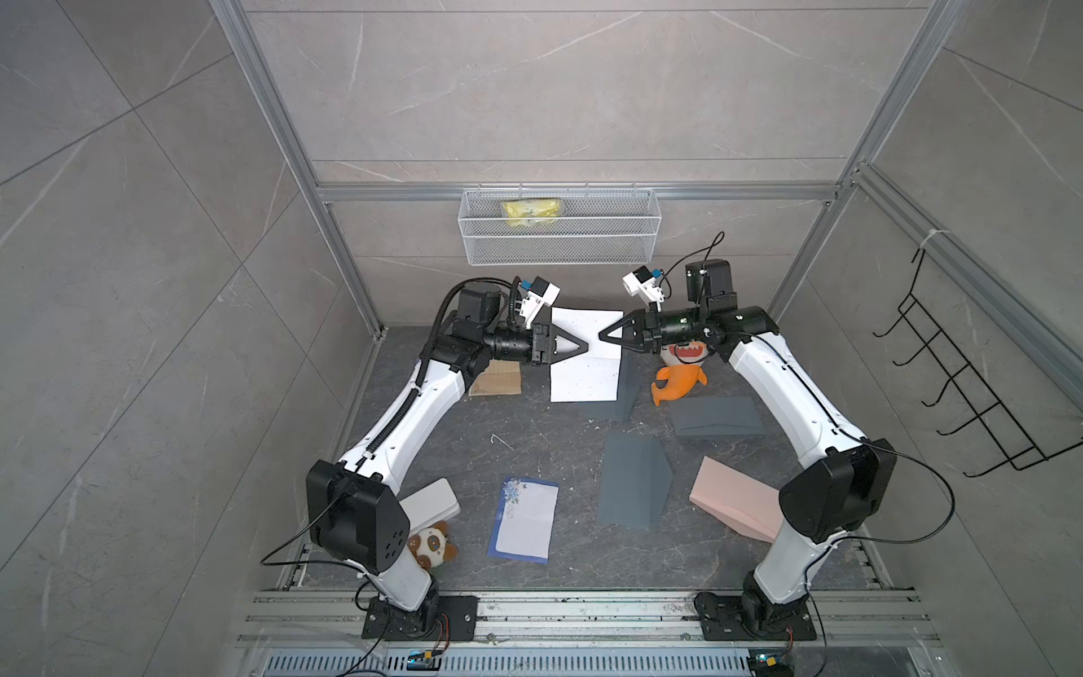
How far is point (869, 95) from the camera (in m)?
0.80
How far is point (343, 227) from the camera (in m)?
1.01
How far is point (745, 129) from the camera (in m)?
0.85
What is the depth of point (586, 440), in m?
0.99
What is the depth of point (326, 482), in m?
0.44
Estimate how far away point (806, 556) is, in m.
0.54
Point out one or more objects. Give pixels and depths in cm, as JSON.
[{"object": "aluminium rail base", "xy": [285, 633], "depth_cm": 74.8}, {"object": "black wire hook rack", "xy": [1018, 451], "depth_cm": 59.3}, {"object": "brown panda plush toy", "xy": [431, 548], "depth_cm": 80.0}, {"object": "yellow packet in basket", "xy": [537, 214], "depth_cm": 85.5}, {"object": "white wire mesh basket", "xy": [527, 226], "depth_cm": 90.7}]
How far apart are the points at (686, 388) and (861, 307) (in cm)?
41.8
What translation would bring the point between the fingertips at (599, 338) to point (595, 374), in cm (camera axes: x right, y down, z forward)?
-0.5, 6.4, 0.9
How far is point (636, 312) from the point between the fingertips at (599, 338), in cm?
7.7
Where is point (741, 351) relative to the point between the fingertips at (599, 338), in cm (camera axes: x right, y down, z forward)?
17.8, 2.6, -14.7
